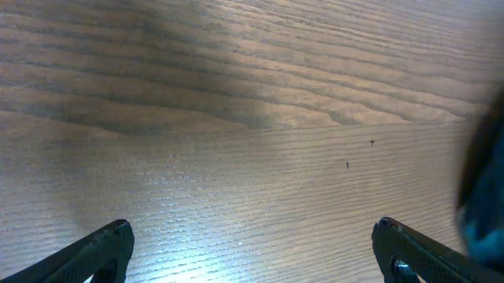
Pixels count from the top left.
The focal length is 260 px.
Taken left-right from the claw, the cloth @ [482, 197] is located 10.2 in to the right.
For the fingertips to be even with the cloth @ [482, 197], the arm must advance 6.3 in.
